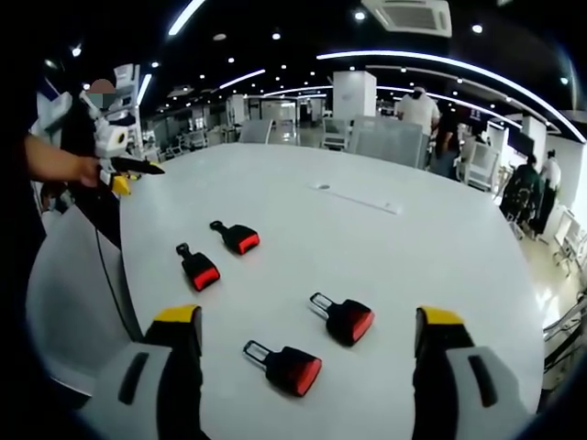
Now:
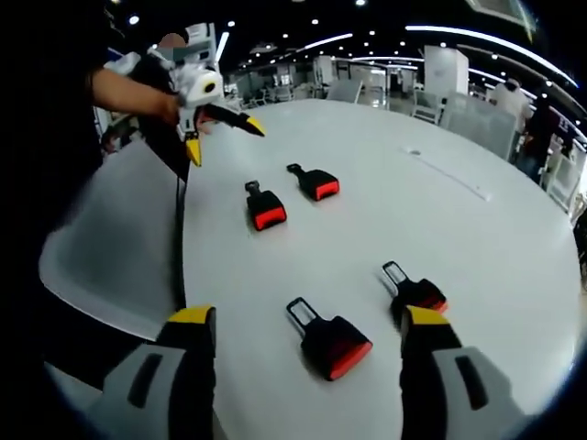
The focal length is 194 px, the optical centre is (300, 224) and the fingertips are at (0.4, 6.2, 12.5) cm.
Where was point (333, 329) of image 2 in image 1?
[286, 357]
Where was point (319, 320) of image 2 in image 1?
[272, 353]
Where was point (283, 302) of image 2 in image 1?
[239, 347]
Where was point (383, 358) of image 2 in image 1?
[333, 370]
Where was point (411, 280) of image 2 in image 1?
[336, 304]
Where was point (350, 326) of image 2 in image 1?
[299, 351]
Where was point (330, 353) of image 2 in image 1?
[291, 376]
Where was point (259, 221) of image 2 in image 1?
[197, 283]
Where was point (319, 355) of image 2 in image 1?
[282, 379]
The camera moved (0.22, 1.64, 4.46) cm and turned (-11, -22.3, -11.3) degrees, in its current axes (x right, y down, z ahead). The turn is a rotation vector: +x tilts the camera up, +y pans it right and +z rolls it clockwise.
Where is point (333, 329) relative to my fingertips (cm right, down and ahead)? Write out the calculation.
In image 1: (286, 357)
Lens distortion: too large to triangulate
Depth by eye ≈ 14.8 cm
Right of the camera ≈ 2.8 cm
Down from the camera ≈ 9.0 cm
From the fingertips = (right, down, depth) - fingertips = (2.8, 9.0, 14.8) - (0.4, 6.2, 12.5) = (2.4, 2.8, 2.3) cm
Would closing now pinch that exact spot? no
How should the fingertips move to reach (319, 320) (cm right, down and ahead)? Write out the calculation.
In image 1: (272, 353)
Lens distortion: too large to triangulate
Depth by eye ≈ 16.5 cm
Right of the camera ≈ 1.8 cm
Down from the camera ≈ 8.9 cm
From the fingertips = (right, down, depth) - fingertips = (1.8, 8.9, 16.5) - (0.4, 6.2, 12.5) = (1.4, 2.7, 4.0) cm
Would closing now pinch that exact spot? no
